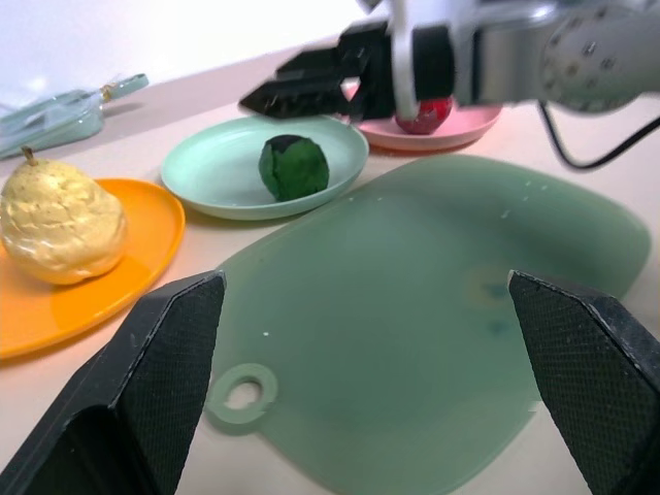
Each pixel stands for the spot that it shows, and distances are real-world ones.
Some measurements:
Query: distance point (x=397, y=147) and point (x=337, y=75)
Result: I'd say 6.9 inches.
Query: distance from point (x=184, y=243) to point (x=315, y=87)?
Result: About 6.2 inches, straight-line.
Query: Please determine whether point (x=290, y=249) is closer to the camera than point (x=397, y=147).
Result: Yes
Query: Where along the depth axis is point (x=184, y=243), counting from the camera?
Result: Around 12.5 inches.
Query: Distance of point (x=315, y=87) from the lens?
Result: I'd say 9.6 inches.
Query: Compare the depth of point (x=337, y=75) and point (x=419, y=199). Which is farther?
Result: Point (x=419, y=199) sits farther back.
